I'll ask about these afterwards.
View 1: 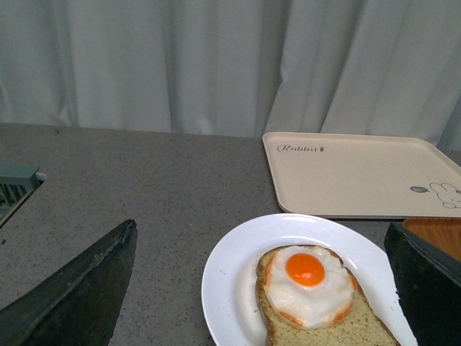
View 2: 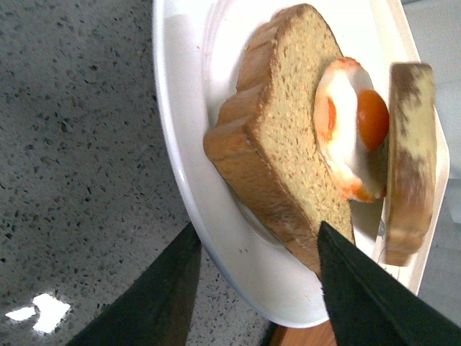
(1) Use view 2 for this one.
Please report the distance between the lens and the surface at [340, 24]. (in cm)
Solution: 20 centimeters
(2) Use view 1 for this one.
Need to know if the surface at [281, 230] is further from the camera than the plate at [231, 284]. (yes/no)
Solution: yes
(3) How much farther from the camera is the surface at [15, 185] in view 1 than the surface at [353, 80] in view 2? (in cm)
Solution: 31 centimeters
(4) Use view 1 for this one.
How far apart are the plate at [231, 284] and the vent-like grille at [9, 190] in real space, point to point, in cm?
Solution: 38 centimeters
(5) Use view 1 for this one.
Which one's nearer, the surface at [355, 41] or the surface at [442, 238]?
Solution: the surface at [442, 238]
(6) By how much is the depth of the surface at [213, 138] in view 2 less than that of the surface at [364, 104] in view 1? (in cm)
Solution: 53 centimeters
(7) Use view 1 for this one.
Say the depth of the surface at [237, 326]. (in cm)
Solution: 28 centimeters
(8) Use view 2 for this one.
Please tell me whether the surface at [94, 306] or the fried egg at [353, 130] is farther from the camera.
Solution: the fried egg at [353, 130]
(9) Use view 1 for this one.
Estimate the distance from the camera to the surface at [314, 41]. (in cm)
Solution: 55 centimeters
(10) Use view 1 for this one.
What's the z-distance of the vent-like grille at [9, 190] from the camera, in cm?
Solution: 46 centimeters
